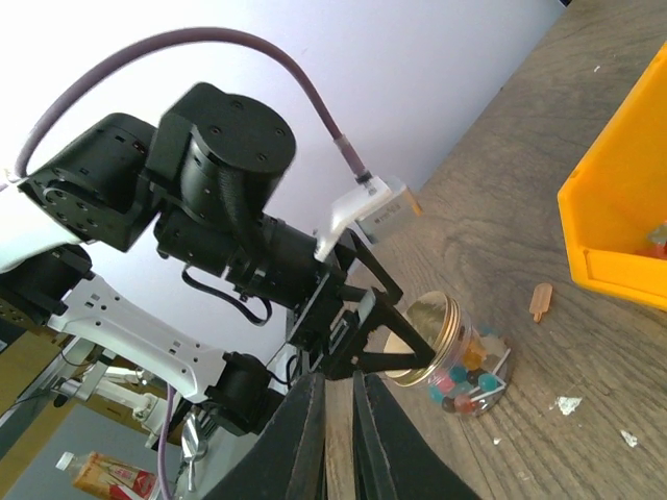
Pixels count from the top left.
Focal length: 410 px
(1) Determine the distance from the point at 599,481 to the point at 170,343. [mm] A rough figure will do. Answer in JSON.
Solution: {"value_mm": 430}
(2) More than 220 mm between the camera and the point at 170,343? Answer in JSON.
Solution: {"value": true}
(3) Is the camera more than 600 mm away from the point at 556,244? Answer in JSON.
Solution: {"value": false}
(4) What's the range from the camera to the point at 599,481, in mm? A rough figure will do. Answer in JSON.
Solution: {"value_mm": 224}
